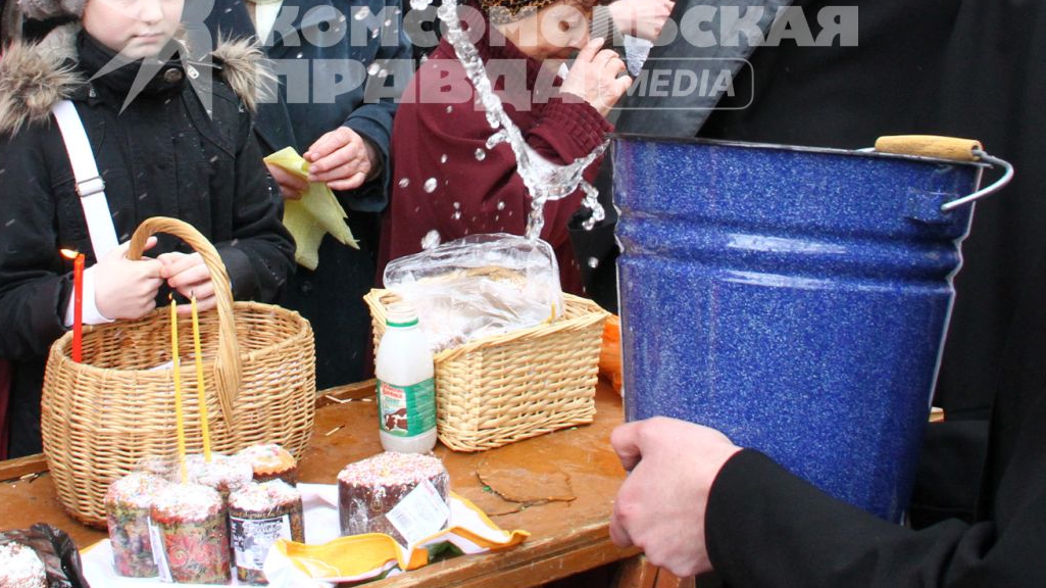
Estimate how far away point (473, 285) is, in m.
3.184
